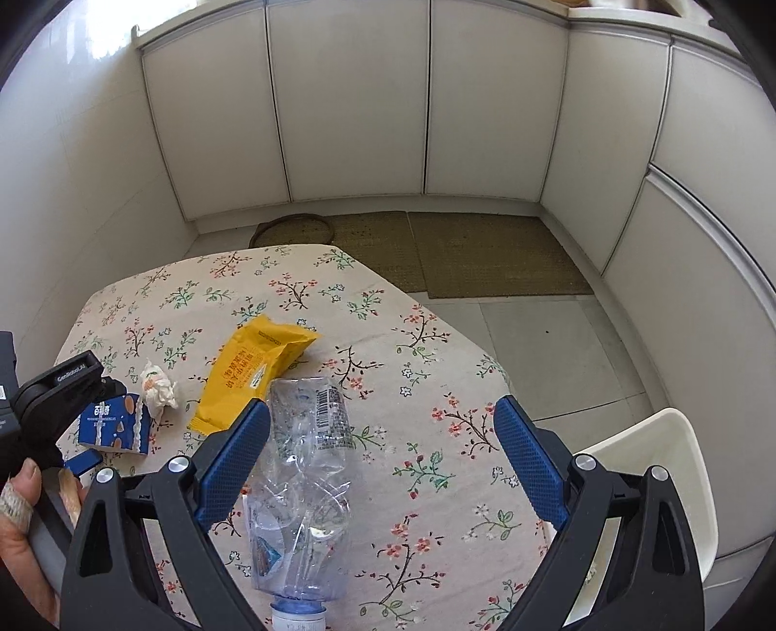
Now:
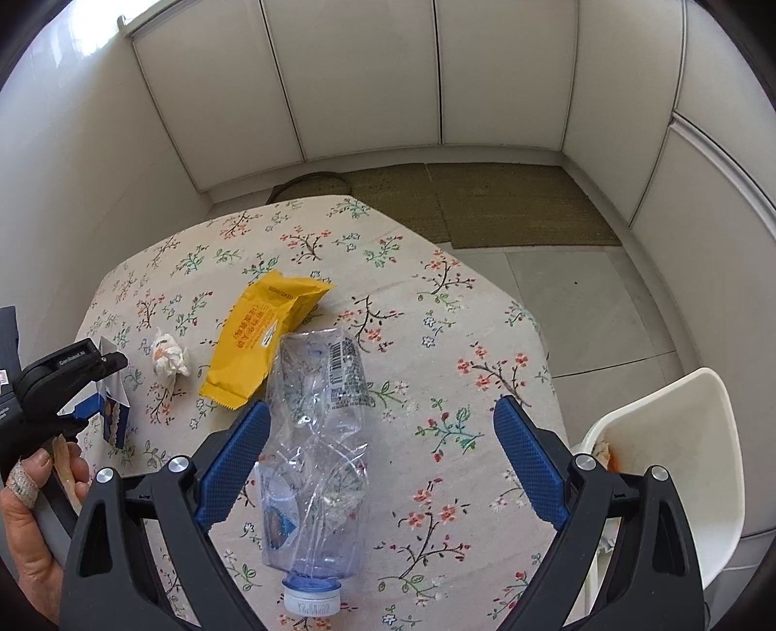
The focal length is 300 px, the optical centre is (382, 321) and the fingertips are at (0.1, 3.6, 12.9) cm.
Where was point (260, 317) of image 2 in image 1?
[249, 359]
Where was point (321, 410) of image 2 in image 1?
[307, 450]
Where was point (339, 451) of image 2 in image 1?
[324, 488]
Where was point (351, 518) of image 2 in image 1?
[335, 548]
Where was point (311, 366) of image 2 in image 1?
[298, 410]
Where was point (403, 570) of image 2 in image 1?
[383, 596]
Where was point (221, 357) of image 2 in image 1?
[211, 394]
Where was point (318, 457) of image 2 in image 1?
[305, 493]
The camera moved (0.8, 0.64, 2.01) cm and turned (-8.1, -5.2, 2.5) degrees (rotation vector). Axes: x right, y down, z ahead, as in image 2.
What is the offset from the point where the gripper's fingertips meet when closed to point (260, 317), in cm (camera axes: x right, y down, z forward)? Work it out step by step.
Same point in image 1: (249, 359)
Lens distortion: too large to triangulate
Estimated depth ≈ 23.0 cm
Right of the camera ≈ -9.9 cm
Down from the camera ≈ -0.3 cm
Offset = (right, down, depth) − fingertips = (-9.9, -0.3, 23.0) − (0.1, 3.6, 12.9) = (-10.0, -3.9, 10.1) cm
Would closing now pinch that exact spot? no
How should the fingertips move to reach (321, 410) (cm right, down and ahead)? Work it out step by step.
Same point in image 1: (307, 450)
Lens distortion: too large to triangulate
Estimated depth ≈ 16.9 cm
Right of the camera ≈ -3.6 cm
Down from the camera ≈ 5.3 cm
Offset = (right, down, depth) − fingertips = (-3.6, 5.3, 16.9) − (0.1, 3.6, 12.9) = (-3.7, 1.7, 4.0) cm
Would closing now pinch that exact spot? no
